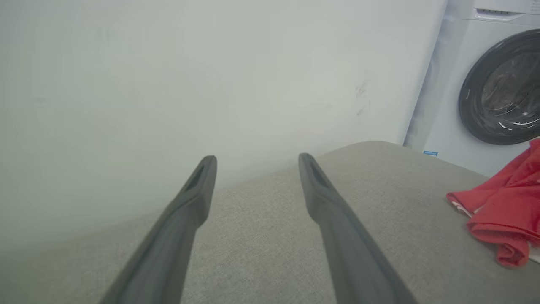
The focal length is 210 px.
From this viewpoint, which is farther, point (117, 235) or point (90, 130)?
point (90, 130)

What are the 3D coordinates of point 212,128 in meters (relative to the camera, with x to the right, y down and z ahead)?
(-0.128, -0.039, 0.471)

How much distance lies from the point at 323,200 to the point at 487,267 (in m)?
0.302

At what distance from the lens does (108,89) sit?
34.4 centimetres

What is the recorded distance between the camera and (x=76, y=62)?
310 millimetres

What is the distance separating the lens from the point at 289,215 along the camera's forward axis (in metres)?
0.298

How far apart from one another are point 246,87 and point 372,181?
1.096ft

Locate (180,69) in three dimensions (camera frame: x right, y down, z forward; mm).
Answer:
(-169, -145, 396)

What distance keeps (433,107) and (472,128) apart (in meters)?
0.186

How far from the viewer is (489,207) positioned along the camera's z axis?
25.5 centimetres

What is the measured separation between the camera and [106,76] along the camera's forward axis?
33.7 cm

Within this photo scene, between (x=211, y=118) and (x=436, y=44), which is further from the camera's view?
(x=436, y=44)

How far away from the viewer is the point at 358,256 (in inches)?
2.29

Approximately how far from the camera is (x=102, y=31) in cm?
31.5

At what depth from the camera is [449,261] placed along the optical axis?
23.0 centimetres

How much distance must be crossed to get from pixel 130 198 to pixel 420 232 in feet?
1.672

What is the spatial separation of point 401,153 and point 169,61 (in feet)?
1.809

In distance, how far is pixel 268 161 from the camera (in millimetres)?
600

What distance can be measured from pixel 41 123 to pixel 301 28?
1.808 feet

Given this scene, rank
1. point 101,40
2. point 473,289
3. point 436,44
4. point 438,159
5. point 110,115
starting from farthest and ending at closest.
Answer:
point 436,44 → point 438,159 → point 110,115 → point 101,40 → point 473,289

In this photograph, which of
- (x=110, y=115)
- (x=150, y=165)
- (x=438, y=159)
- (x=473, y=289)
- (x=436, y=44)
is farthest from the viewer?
(x=436, y=44)

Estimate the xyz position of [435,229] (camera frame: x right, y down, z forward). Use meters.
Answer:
(0.227, 0.116, 0.273)

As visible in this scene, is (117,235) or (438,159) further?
(438,159)
